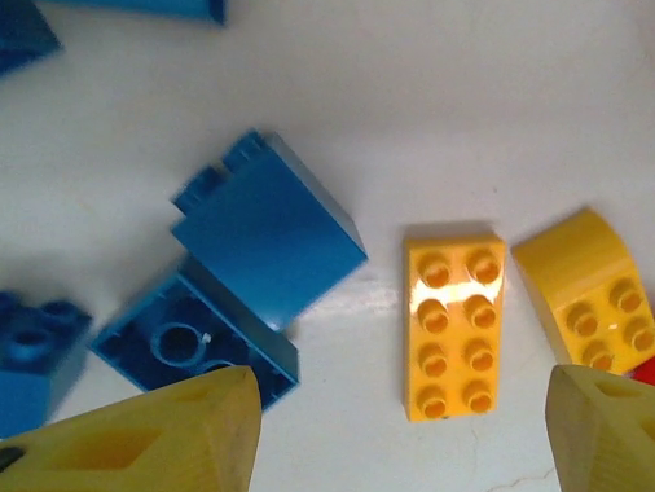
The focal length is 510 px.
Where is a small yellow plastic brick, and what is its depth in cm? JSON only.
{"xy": [455, 275], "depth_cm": 16.1}
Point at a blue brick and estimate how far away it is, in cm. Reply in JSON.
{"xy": [262, 223], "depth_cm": 12.4}
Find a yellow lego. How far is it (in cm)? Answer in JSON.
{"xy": [581, 280], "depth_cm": 16.2}
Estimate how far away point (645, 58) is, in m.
0.166
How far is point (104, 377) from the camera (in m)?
0.158
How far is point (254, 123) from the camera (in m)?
0.147
